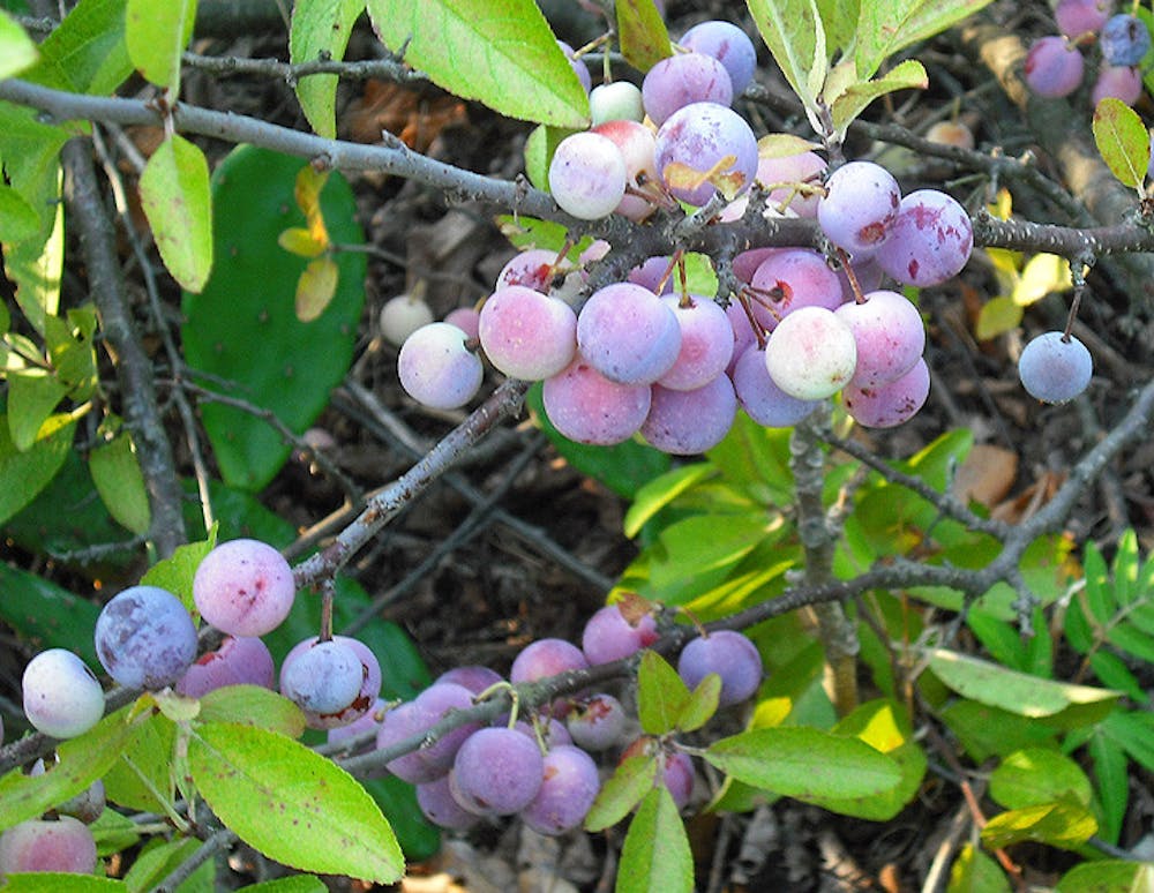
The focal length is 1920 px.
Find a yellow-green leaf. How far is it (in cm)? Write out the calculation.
Location: (292, 803)
Edges: (190, 738), (403, 872)
Size in pixels = √((403 − 190)² + (872 − 738)²) = 252 px
Physical size ≈ 4.6 cm
Distance from the camera = focal length × physical size ÷ size in pixels = 1920 × 4.6 ÷ 252 = 35.0 cm
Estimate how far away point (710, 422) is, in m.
0.353
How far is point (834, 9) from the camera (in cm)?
42.4
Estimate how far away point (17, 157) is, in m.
0.359
